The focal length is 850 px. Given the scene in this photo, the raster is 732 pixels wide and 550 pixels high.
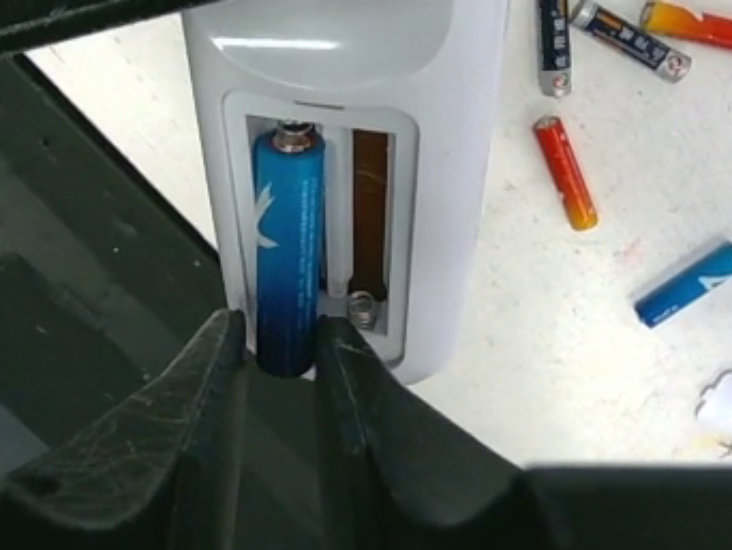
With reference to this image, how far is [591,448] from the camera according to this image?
1.228 feet

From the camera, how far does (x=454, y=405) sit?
36.9 centimetres

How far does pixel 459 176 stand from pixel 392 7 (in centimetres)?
2.9

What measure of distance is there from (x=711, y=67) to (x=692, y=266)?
76mm

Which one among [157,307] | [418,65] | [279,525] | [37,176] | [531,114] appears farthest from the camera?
[279,525]

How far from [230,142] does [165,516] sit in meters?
0.066

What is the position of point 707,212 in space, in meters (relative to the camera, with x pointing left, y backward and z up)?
(-0.125, -0.320, 0.023)

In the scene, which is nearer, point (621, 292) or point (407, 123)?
point (407, 123)

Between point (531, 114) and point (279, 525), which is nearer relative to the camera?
point (531, 114)

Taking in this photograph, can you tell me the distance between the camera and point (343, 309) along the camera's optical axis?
0.486 ft

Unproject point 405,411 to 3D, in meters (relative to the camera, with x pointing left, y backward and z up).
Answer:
(-0.004, -0.096, -0.015)

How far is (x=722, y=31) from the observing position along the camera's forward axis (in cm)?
28.0

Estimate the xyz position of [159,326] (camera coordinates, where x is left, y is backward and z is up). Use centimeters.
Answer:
(8.9, -36.1, -2.2)

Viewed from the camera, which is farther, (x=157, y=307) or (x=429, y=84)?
(x=157, y=307)

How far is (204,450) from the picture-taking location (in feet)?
0.302

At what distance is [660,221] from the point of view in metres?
0.323

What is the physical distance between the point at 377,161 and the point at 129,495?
0.070 metres

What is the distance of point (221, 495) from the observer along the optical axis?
11.9 centimetres

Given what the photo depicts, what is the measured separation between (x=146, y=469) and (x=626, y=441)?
0.326 m

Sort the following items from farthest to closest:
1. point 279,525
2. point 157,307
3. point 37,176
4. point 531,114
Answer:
point 279,525
point 157,307
point 37,176
point 531,114

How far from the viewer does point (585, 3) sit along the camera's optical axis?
0.920 ft

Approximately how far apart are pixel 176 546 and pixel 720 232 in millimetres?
293

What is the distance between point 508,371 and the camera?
0.359 m
